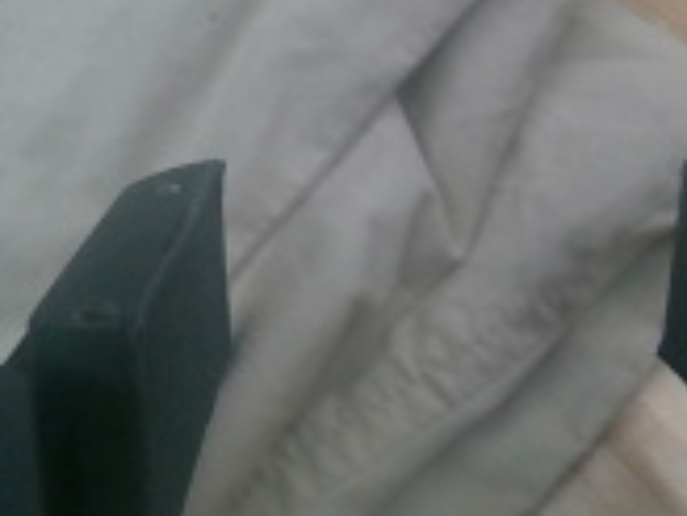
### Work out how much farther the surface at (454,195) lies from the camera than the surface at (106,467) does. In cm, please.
3.4 centimetres.

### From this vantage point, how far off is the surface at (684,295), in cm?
8.6 centimetres.

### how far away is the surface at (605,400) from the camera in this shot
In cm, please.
10.3 centimetres.

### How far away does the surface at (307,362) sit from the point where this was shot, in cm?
9.3 centimetres.

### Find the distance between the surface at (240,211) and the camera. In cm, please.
10.0 centimetres.

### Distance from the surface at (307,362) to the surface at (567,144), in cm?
4.1 centimetres.

